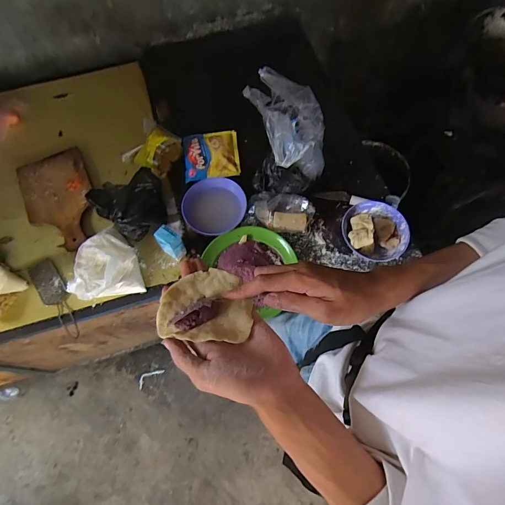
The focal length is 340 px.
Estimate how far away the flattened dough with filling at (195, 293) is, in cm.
36.4
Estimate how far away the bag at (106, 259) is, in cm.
75.6
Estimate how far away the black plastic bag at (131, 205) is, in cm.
79.9
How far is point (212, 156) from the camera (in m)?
0.853
